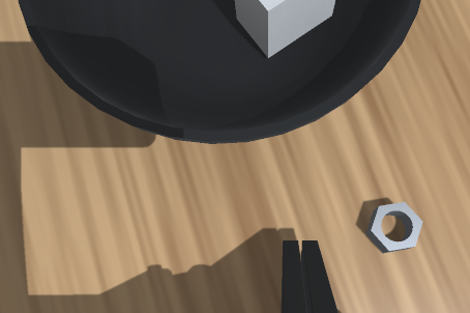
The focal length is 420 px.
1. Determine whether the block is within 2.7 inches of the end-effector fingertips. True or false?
False.
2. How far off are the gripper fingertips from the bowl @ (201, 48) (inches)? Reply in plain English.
I estimate 3.7 inches.
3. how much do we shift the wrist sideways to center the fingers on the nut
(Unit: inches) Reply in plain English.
That's 1.5 inches to the right.
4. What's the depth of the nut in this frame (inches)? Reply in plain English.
Roughly 5.9 inches.
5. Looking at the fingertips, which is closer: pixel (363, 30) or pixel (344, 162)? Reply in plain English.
That's pixel (344, 162).
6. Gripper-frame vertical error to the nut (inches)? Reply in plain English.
Looks like 0.5 inches up.
